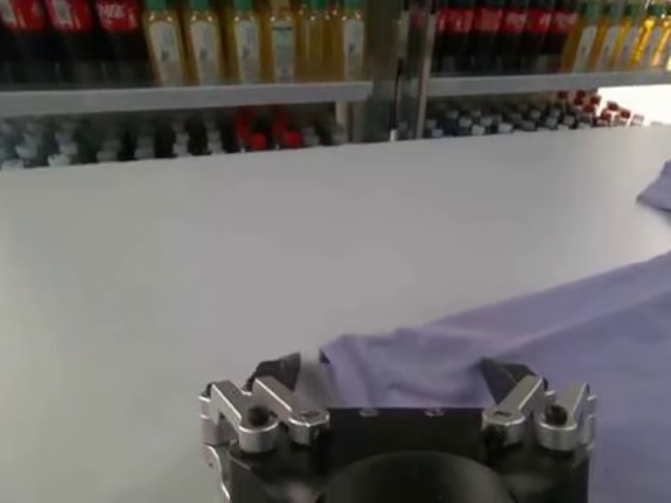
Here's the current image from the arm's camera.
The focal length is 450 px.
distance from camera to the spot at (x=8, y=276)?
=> ~28.0 cm
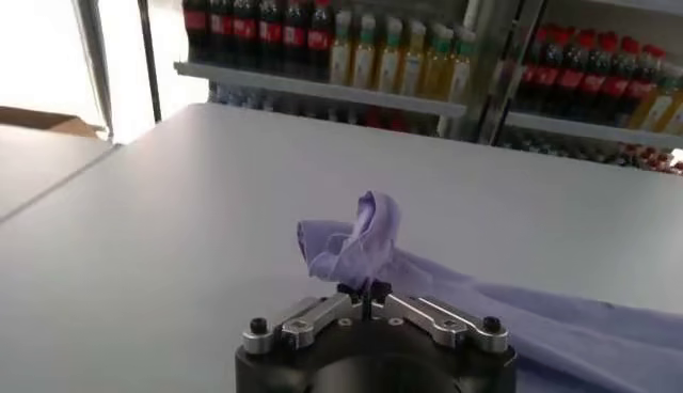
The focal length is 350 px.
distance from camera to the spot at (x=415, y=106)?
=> ~105.7 cm
